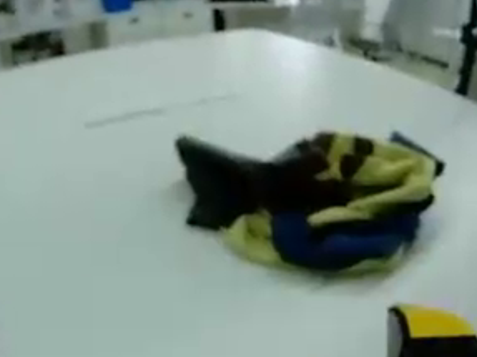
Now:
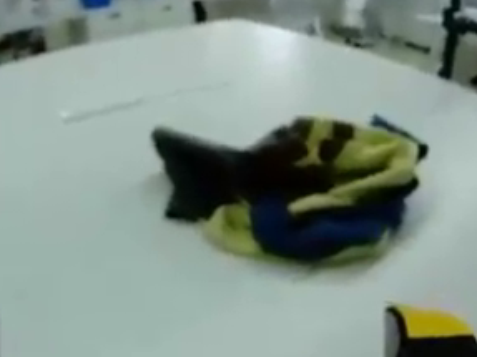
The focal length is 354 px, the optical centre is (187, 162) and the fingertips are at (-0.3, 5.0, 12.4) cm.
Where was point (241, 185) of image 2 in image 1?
[263, 195]
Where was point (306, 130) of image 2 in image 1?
[328, 144]
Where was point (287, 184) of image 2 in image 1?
[308, 196]
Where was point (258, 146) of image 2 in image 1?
[281, 159]
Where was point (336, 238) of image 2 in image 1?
[353, 250]
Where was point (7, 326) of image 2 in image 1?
[9, 326]
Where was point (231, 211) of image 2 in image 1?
[252, 221]
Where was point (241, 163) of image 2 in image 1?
[264, 174]
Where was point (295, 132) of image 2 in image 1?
[316, 145]
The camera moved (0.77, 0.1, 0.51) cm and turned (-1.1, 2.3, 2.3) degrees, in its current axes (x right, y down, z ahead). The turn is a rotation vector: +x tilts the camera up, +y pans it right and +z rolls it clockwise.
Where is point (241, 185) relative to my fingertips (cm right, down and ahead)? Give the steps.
Same point in image 1: (263, 195)
Lens distortion: small
Without the rotation = (263, 195) rotated by (1.1, -2.3, -2.3) degrees = (249, 185)
Shift in x = 249 − 241 = 8 px, too small to triangulate
Estimated depth ≈ 27.8 cm
Right of the camera = (x − centre x) × depth ÷ focal length = (241 − 187) × 27.8 ÷ 354 = 4.2 cm
Down from the camera = (y − centre y) × depth ÷ focal length = (185 − 162) × 27.8 ÷ 354 = 1.8 cm
Offset = (right, down, depth) − fingertips = (4.2, 1.8, 27.8) − (-0.3, 5.0, 12.4) = (4.5, -3.2, 15.4) cm
Would closing now pinch that exact spot? no
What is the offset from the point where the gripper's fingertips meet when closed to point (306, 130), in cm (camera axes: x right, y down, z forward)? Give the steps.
Same point in image 1: (328, 144)
Lens distortion: small
Without the rotation = (328, 144) rotated by (1.1, -2.3, -2.3) degrees = (311, 132)
Shift in x = 311 − 306 = 5 px, too small to triangulate
Estimated depth ≈ 28.5 cm
Right of the camera ≈ 10.0 cm
Down from the camera ≈ -2.7 cm
Offset = (right, down, depth) − fingertips = (10.0, -2.7, 28.5) − (-0.3, 5.0, 12.4) = (10.3, -7.7, 16.1) cm
Would closing now pinch that exact spot? no
